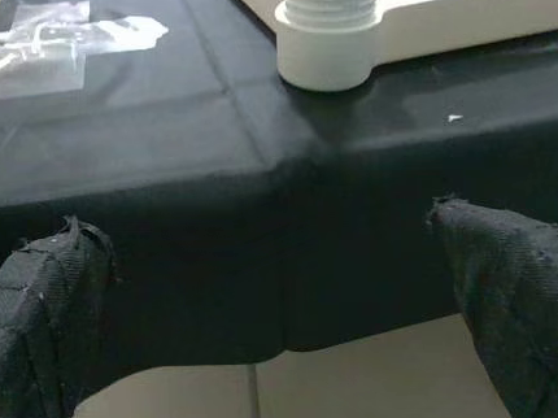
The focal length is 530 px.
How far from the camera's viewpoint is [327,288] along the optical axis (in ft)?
0.840

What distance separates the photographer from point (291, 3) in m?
0.259

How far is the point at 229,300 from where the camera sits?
24.6 cm

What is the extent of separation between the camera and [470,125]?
0.249 metres

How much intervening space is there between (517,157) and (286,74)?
120mm

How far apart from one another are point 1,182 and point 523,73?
0.869 feet

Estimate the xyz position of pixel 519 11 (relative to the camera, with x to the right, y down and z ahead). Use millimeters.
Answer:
(134, -111, 300)

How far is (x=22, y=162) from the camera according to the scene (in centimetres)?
22.5

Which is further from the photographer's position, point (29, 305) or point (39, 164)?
point (39, 164)

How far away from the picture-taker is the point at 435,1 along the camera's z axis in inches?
10.87

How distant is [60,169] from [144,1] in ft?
0.684

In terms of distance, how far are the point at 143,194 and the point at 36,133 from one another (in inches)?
2.81

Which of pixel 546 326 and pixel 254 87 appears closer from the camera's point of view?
pixel 546 326

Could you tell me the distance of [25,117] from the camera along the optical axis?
0.253m

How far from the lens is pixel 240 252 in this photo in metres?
0.233

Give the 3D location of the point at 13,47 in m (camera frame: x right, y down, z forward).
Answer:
(-0.167, -0.102, 0.316)

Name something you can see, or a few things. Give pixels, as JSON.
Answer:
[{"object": "clear plastic bag", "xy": [60, 42]}]

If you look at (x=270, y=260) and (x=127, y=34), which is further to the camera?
(x=127, y=34)
